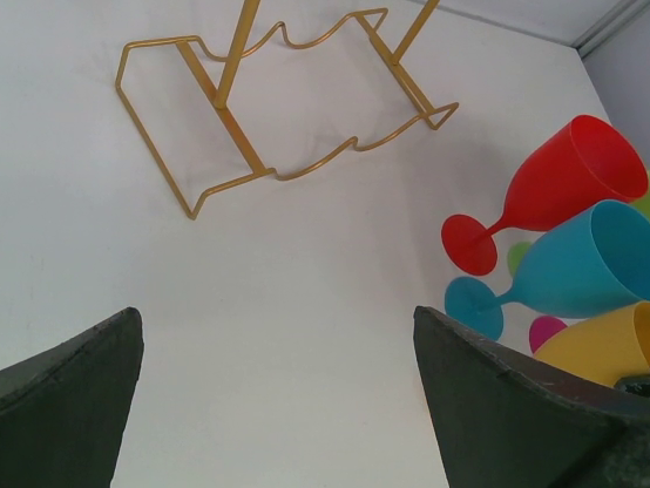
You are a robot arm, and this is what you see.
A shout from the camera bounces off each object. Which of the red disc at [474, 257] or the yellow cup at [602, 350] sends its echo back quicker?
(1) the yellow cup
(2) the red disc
(1) the yellow cup

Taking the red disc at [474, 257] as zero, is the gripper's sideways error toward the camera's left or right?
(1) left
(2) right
(1) left

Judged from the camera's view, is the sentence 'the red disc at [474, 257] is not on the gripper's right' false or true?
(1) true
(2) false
(2) false

